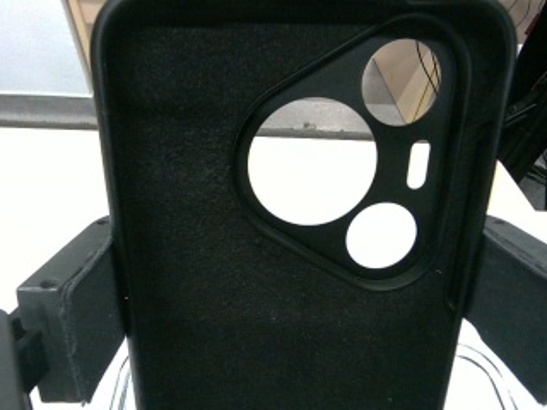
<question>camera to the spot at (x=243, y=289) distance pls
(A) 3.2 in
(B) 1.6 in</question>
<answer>A</answer>
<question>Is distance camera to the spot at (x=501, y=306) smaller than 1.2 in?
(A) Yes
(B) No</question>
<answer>B</answer>
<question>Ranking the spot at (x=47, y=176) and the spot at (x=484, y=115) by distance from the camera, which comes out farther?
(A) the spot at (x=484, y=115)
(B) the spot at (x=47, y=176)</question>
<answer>B</answer>
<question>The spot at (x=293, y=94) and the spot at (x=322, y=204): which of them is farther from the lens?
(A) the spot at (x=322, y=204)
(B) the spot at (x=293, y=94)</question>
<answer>A</answer>
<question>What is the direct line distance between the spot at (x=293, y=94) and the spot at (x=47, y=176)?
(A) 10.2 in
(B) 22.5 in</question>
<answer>A</answer>
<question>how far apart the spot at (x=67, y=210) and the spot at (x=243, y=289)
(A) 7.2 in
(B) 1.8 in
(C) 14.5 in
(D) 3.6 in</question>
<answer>A</answer>
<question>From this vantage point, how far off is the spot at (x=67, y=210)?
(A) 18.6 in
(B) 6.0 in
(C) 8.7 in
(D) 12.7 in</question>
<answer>C</answer>
